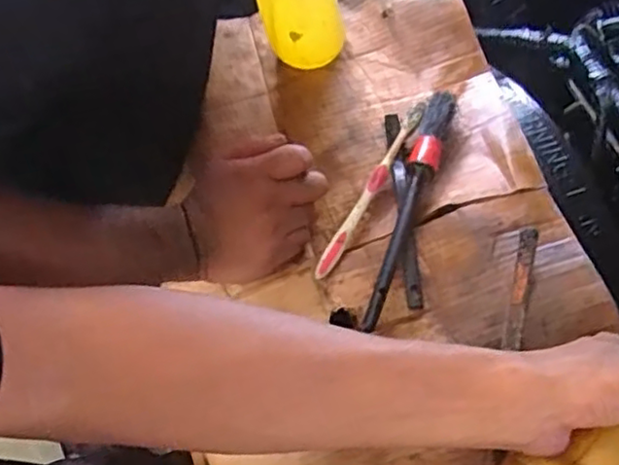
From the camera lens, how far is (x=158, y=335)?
0.332m

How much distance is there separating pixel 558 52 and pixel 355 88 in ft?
0.685

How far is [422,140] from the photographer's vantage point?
0.534 m

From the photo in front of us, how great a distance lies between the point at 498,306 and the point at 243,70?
331 millimetres

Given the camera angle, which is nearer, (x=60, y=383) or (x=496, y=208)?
(x=60, y=383)

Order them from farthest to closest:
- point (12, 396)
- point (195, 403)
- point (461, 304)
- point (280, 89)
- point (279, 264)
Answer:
point (280, 89) → point (279, 264) → point (461, 304) → point (195, 403) → point (12, 396)

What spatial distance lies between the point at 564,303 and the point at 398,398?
0.580ft

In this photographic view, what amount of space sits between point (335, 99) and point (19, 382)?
37.8cm

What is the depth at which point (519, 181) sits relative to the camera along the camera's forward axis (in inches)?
20.59

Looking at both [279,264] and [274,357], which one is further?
[279,264]

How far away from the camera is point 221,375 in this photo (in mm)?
338

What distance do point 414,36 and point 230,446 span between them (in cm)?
42.1

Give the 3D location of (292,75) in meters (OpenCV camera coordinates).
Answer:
(-0.016, -0.147, 0.618)

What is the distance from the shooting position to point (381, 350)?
0.358 m

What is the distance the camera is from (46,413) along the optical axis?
31.8 centimetres

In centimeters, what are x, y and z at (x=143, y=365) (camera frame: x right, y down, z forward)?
(-8.2, 6.5, 32.8)

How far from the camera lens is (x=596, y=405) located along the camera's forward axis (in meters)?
0.360

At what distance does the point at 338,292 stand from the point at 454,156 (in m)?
0.155

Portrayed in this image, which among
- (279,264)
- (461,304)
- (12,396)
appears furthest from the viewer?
(279,264)

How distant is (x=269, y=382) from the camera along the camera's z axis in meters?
0.344

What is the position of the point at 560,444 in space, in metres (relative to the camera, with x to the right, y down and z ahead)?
(0.140, 0.118, 0.359)

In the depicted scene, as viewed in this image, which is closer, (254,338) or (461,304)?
(254,338)

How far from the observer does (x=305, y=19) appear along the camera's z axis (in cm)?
55.9
